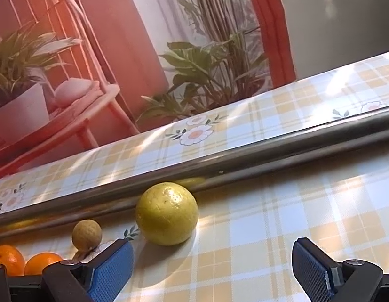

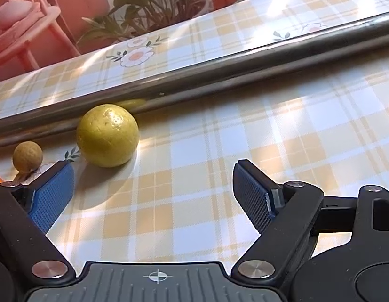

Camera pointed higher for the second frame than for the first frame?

no

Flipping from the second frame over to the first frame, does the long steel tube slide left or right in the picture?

right

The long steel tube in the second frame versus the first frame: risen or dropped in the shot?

risen

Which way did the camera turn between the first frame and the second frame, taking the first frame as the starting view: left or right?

right

